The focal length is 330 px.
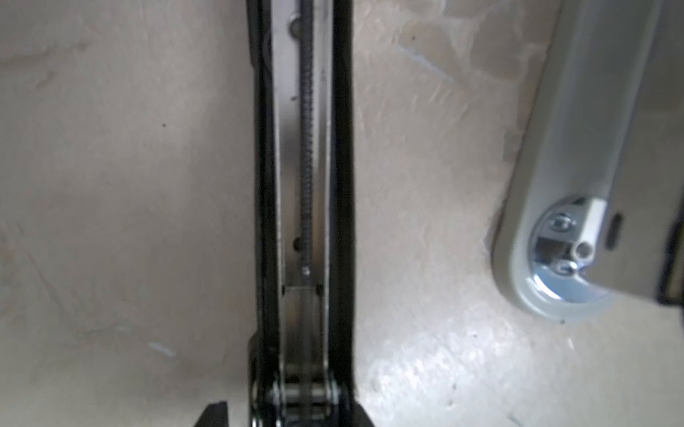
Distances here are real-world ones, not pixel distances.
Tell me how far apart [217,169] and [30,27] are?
0.07 meters

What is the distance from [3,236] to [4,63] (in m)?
0.05

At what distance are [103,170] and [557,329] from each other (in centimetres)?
15.0

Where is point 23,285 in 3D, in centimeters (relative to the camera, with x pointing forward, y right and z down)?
(8.8, -10.1, 2.1)

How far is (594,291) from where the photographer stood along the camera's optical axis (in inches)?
4.45

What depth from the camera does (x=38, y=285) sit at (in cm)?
8.9

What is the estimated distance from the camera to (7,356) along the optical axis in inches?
3.50

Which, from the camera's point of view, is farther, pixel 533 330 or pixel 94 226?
pixel 533 330

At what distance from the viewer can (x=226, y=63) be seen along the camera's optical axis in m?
0.10

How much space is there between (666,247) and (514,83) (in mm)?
53

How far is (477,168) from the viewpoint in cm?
11.0

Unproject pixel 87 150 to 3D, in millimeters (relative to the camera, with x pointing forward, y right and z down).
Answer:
(89, -76, -18)

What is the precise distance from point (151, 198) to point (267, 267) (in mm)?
41

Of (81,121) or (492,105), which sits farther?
(492,105)

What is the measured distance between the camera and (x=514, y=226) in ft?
0.37

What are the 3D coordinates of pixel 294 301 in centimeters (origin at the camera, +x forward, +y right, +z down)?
(9.9, -1.5, 2.5)

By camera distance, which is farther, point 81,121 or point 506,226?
point 506,226

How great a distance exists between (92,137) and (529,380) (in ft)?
0.51

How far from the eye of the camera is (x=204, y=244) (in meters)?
0.10

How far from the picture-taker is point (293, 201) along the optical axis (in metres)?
0.10

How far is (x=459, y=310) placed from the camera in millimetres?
113
